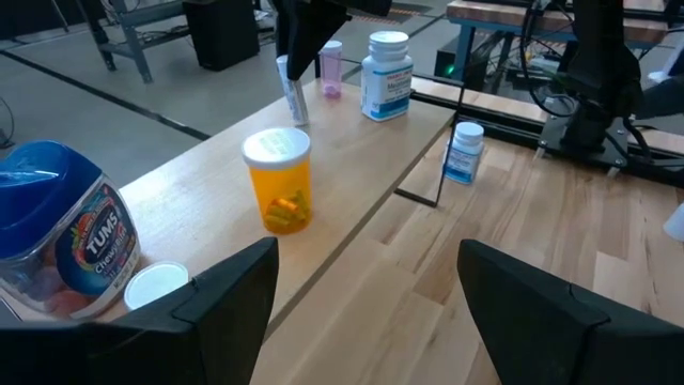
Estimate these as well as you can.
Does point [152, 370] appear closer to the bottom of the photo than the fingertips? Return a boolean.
True.
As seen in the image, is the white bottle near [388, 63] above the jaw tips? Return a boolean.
True.
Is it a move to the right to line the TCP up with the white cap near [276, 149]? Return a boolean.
False
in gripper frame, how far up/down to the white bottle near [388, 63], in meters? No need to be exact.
The gripper should go 0.06 m up.
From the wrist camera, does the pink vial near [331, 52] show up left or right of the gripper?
I'm going with left.
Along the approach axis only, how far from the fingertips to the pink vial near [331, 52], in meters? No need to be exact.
Roughly 0.34 m ahead of the tips.
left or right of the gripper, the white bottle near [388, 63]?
right
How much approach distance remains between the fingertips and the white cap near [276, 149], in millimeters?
Approximately 121 mm.
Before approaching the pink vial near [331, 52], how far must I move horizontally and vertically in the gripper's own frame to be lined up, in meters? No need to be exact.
Move 0.03 m left and 0.07 m up.
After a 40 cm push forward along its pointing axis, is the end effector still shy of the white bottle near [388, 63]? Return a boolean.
False
